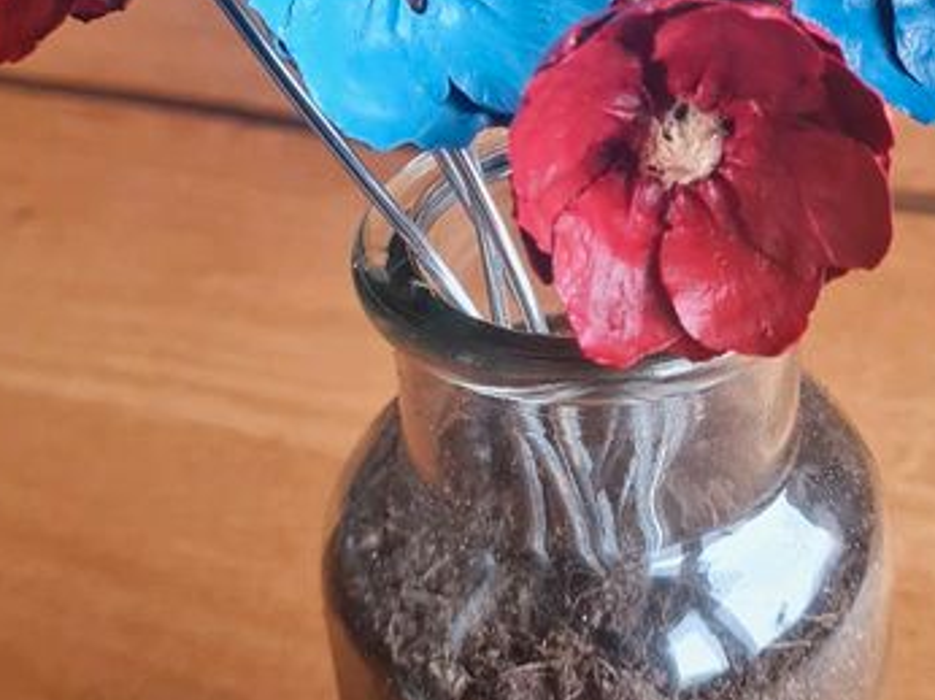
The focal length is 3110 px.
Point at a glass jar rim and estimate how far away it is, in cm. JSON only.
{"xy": [476, 333], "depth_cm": 48.8}
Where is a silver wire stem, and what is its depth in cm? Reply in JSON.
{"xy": [314, 114], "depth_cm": 46.3}
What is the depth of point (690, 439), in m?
0.523
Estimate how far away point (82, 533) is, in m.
0.724
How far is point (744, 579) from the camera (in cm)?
53.1
